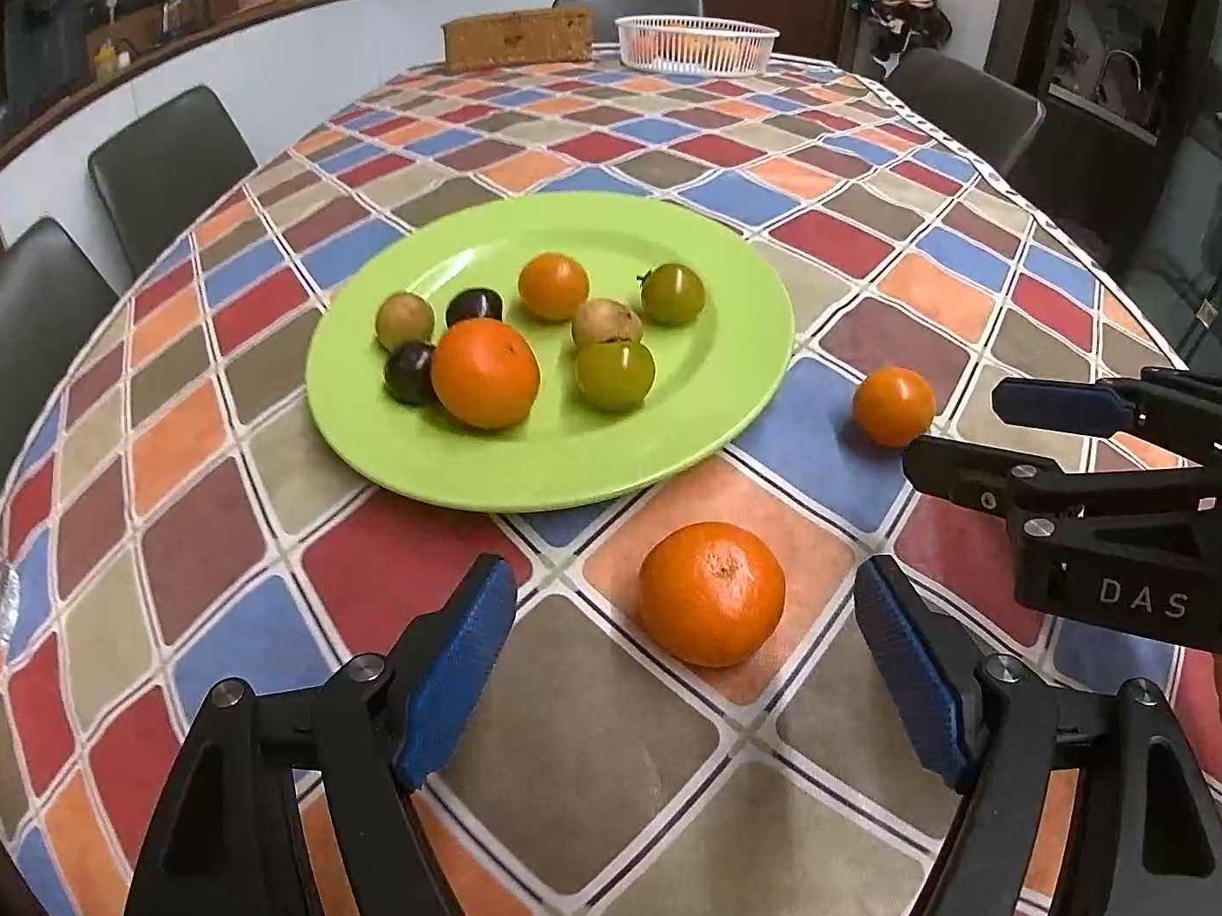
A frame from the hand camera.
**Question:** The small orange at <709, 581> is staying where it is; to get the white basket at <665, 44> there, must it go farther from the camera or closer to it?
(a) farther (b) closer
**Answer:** (b) closer

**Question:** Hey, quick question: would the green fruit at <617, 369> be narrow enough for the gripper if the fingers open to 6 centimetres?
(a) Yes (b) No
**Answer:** (a) Yes

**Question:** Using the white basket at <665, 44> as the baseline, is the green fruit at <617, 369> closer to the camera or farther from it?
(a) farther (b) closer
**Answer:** (b) closer

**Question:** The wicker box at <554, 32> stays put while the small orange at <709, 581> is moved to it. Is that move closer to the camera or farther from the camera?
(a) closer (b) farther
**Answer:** (b) farther

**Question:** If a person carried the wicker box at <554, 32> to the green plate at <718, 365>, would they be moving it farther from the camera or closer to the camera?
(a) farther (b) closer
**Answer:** (b) closer

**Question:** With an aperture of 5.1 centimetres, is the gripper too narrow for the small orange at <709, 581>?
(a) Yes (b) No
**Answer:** (b) No

